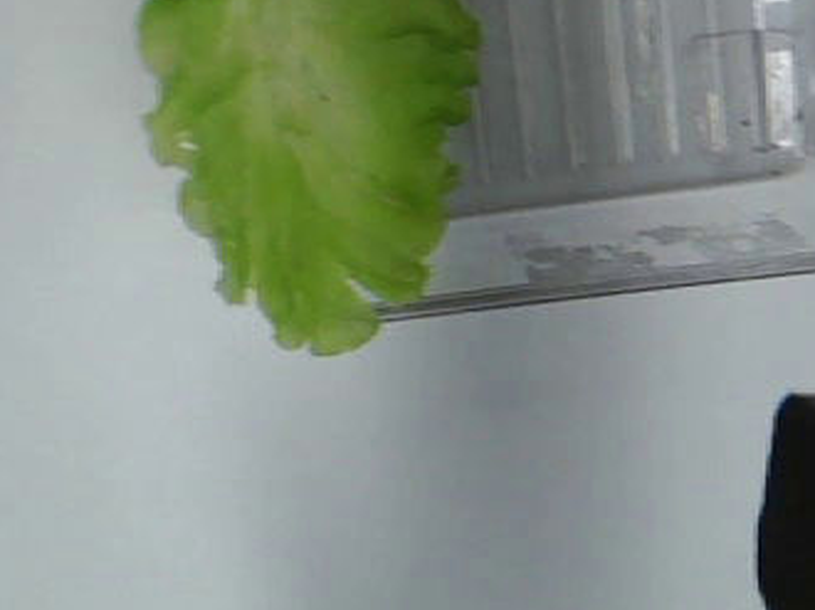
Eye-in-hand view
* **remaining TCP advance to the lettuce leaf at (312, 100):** 14.7 centimeters
